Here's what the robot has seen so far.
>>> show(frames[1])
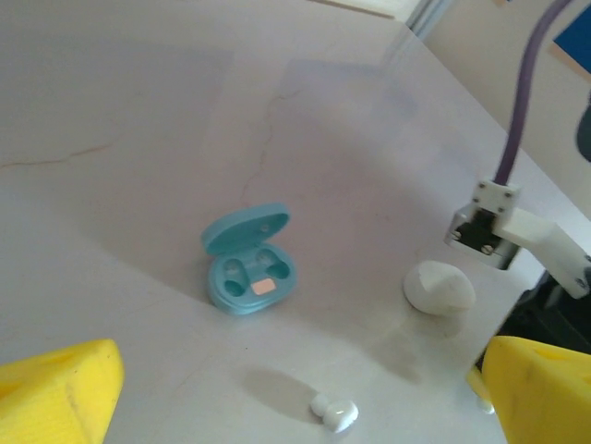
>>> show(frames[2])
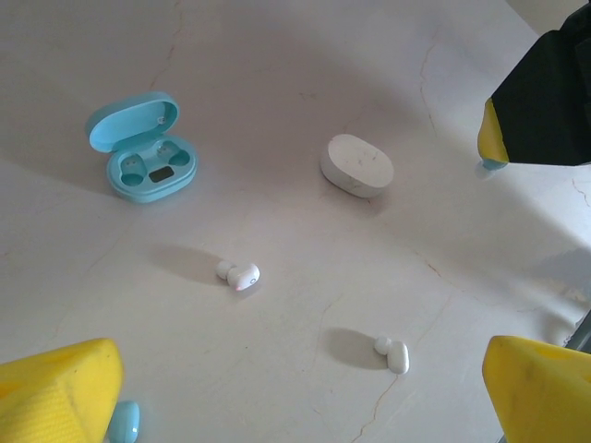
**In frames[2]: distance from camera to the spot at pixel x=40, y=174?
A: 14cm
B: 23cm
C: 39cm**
B

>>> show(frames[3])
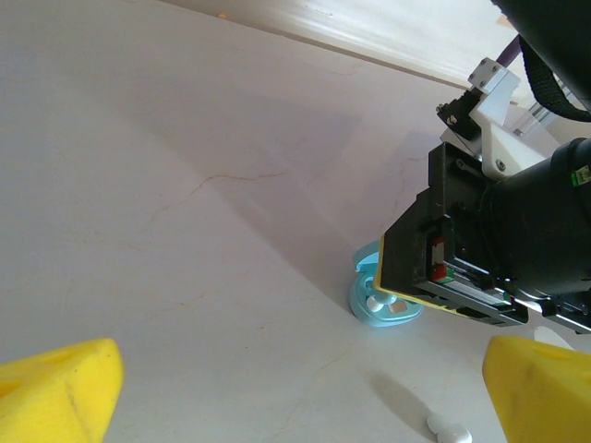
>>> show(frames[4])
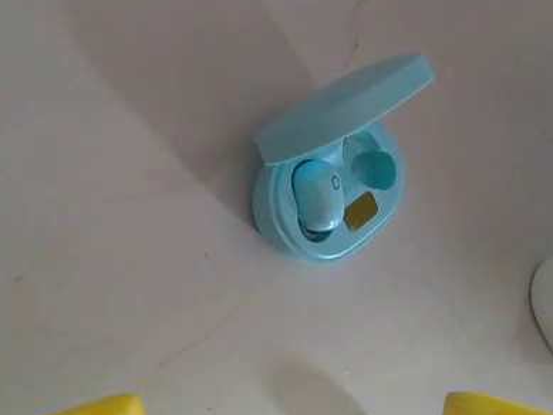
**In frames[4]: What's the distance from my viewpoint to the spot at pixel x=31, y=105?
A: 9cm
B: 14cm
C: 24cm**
B

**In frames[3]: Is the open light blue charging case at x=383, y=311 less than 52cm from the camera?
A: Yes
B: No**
A

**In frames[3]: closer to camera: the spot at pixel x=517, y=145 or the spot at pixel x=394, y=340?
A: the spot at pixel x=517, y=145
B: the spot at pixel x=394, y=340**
A

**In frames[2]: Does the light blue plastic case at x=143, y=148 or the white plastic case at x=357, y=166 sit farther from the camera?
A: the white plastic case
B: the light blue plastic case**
A

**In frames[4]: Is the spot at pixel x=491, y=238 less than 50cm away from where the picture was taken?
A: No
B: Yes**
B

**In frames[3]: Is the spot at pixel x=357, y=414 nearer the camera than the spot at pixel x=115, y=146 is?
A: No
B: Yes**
B

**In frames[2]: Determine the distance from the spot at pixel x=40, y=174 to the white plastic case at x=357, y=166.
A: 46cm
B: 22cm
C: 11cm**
B

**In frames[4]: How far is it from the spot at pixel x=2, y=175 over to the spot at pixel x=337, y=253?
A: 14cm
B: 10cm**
B

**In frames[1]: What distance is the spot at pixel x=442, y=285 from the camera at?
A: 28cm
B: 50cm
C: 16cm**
A

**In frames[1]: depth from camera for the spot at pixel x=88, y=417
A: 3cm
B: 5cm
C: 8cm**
C

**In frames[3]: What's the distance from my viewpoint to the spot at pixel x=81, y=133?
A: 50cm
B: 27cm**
B

